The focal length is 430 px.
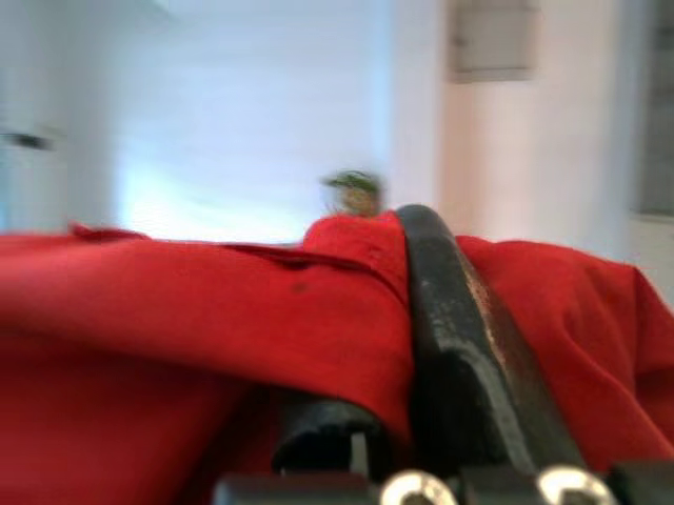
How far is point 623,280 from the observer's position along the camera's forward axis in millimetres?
78

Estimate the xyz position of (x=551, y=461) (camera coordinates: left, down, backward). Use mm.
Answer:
(-32, 33, -63)

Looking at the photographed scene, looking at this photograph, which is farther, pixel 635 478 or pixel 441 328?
pixel 441 328

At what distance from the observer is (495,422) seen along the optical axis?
67 millimetres

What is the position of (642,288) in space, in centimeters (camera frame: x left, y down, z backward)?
(-5.9, 0.8, -8.1)

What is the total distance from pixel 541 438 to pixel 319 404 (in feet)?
0.115

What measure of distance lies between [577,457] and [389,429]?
2.9 centimetres

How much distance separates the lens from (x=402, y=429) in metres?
0.073

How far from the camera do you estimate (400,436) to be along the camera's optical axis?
0.073 metres

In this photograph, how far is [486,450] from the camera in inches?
2.64

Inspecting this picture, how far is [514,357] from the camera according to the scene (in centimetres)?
7.3

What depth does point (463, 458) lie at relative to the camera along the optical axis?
7.0 cm

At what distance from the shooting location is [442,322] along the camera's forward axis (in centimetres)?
7.5

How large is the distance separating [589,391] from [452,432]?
0.078 feet

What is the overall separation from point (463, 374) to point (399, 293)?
18 millimetres

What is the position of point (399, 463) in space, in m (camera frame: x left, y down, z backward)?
(-0.011, 0.039, -0.075)

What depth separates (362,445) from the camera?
0.221ft
